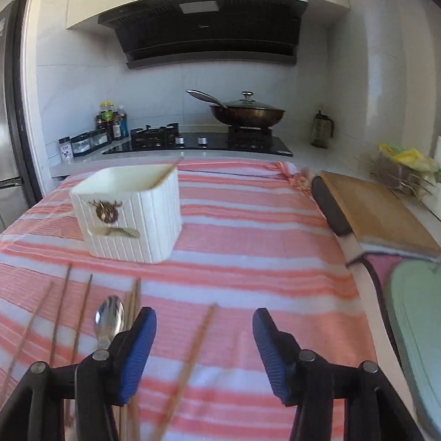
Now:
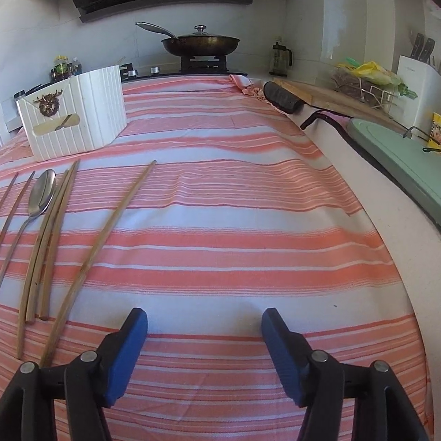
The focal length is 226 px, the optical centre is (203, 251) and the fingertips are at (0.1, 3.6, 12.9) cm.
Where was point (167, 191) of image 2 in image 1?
[229, 349]
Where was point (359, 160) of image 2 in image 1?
[384, 332]
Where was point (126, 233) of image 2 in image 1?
[198, 389]
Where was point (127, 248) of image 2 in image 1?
[201, 403]
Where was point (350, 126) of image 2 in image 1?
[388, 287]
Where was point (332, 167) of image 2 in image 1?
[365, 314]
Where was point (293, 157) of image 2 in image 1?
[335, 307]
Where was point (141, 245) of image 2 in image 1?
[212, 403]
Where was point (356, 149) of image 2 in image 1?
[384, 320]
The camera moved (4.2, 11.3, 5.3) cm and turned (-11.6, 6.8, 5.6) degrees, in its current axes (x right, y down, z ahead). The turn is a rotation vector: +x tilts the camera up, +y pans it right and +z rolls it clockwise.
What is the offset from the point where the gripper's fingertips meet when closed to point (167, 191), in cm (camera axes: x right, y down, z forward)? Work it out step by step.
In image 1: (229, 349)
Lens distortion: too large to triangulate
Estimated depth: about 20.2 cm
Right of the camera: about -3.3 cm
Down from the camera: about -5.6 cm
From the fingertips = (right, down, depth) - fingertips = (-3.3, -5.6, 20.2) - (0.1, 3.6, 12.9) = (-3.4, -9.2, 7.3) cm
Between the fingers? no
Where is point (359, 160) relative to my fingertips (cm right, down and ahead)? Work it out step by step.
In image 1: (384, 332)
Lens distortion: too large to triangulate
Estimated depth: about 15.6 cm
Right of the camera: about 14.3 cm
Down from the camera: about -8.3 cm
From the fingertips = (right, down, depth) - fingertips = (14.3, -8.3, 15.6) - (0.1, 3.6, 12.9) = (14.2, -11.9, 2.7) cm
Between the fingers? no
